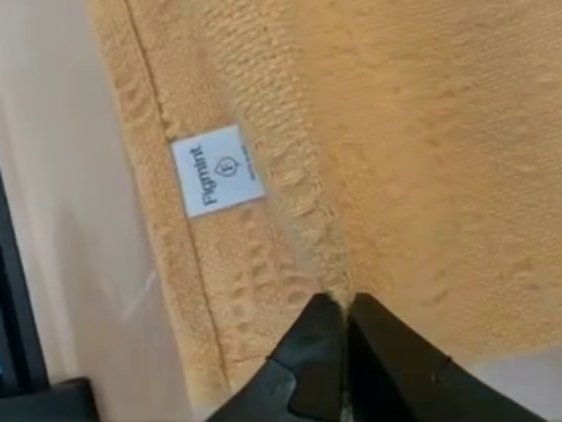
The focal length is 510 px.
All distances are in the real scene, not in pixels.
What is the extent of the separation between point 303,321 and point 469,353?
83mm

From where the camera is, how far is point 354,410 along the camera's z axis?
0.305 feet

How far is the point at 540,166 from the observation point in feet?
0.463

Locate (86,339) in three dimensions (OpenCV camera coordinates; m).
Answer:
(-0.071, 0.047, 0.187)

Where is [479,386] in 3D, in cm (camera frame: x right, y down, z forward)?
(2.5, 2.2, 6.4)

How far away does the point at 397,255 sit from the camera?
14.5 cm

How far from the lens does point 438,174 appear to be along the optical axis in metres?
0.147

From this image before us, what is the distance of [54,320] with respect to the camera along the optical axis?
0.622 ft

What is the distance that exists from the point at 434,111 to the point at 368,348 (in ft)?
0.299

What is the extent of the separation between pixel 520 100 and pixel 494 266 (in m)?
0.047

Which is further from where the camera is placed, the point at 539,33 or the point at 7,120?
the point at 7,120

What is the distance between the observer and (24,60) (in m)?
0.181

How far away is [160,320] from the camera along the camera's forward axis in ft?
0.589

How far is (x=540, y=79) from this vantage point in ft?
0.459

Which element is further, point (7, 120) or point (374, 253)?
point (7, 120)

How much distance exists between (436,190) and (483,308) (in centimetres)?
3.7

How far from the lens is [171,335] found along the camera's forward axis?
0.587ft

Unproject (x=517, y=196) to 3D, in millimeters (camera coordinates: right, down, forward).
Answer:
(67, -4, 143)

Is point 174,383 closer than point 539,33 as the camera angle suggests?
No

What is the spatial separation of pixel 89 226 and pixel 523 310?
14.4cm

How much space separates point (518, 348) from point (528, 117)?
0.214ft
